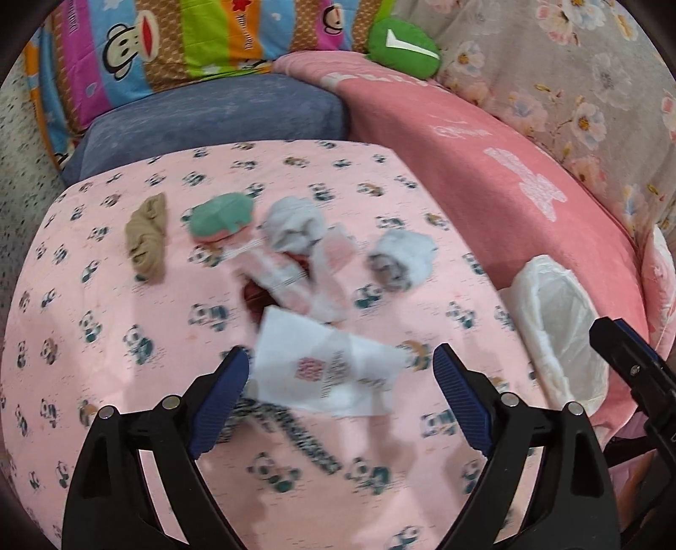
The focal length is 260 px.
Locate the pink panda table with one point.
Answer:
(105, 339)

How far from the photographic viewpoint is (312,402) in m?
0.177

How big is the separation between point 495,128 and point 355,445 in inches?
37.18

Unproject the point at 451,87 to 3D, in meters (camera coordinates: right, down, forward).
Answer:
(0.528, -0.880, 0.907)

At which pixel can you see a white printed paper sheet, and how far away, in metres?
(325, 368), 0.175 metres

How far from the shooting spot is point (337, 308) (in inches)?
7.72

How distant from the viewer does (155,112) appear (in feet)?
1.430

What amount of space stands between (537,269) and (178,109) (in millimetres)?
817

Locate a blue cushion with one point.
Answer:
(211,119)

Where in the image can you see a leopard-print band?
(295,427)

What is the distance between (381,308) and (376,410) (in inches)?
3.75

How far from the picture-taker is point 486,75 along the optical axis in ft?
2.380

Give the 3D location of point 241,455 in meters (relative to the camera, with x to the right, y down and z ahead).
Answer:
(-0.071, 0.132, 0.147)

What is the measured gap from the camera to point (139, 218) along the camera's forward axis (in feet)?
0.641

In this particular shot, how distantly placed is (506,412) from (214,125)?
0.632 m

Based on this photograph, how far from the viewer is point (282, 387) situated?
0.169 meters

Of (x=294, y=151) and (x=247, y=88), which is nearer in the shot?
(x=294, y=151)

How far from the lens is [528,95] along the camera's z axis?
634 mm

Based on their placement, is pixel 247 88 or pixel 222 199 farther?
pixel 247 88

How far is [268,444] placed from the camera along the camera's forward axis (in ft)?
0.516
